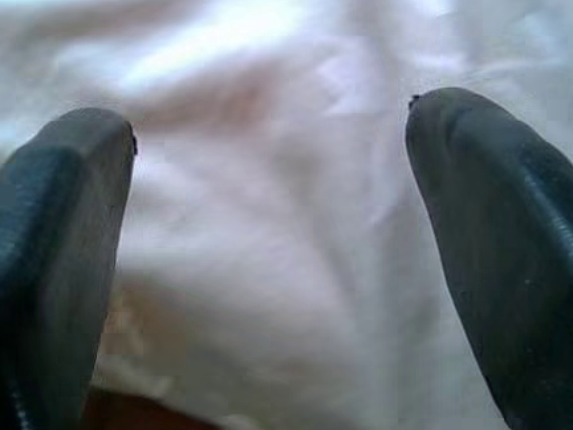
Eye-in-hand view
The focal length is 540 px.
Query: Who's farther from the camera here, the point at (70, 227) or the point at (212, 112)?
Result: The point at (212, 112)
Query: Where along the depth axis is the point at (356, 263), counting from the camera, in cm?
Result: 13.8 centimeters
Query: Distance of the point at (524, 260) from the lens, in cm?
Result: 6.5 centimeters
